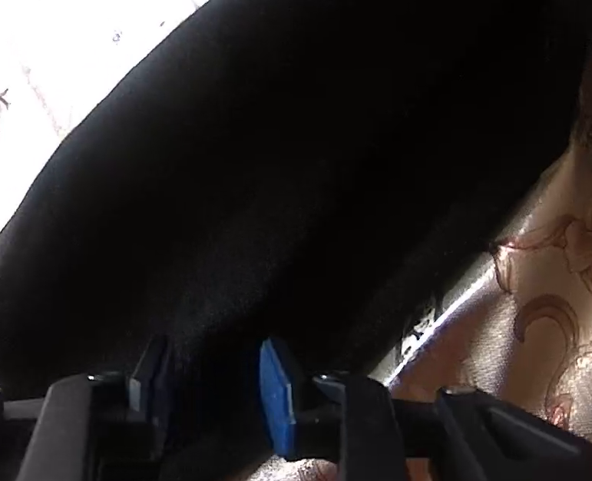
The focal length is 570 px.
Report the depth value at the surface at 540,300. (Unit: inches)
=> 5.6 in
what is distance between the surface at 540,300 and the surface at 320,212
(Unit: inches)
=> 2.6 in
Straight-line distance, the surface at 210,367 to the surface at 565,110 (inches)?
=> 5.0 in
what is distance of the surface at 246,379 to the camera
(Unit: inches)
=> 6.5 in
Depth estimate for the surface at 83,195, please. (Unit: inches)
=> 6.5 in
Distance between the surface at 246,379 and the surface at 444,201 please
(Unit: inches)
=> 3.0 in
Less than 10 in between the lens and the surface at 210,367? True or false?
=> True
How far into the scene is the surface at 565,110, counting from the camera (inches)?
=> 5.7 in
